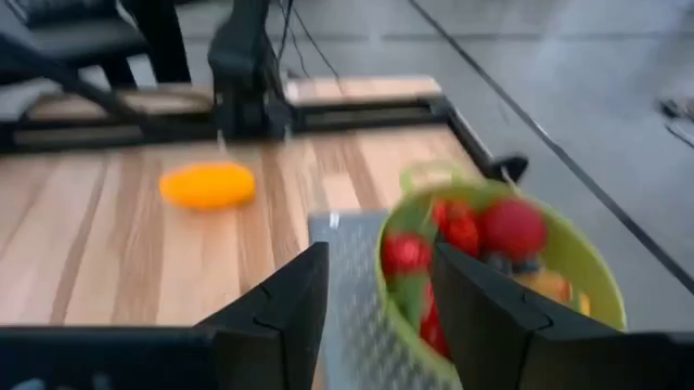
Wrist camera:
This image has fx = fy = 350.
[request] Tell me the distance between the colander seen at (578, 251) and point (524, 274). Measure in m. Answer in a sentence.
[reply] From the colander seen at (578, 251) to point (524, 274) it is 0.057 m.
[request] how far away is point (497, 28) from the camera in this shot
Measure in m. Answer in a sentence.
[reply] Relative to the camera, point (497, 28) sits at a depth of 3.327 m.
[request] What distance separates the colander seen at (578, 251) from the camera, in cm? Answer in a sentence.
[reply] The range from the camera to the colander seen at (578, 251) is 24.4 cm.
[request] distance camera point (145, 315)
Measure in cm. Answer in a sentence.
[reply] The camera sees point (145, 315) at a depth of 38.0 cm.
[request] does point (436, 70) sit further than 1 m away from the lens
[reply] Yes.
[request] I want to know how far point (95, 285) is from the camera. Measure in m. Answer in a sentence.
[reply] The camera sees point (95, 285) at a depth of 0.397 m.
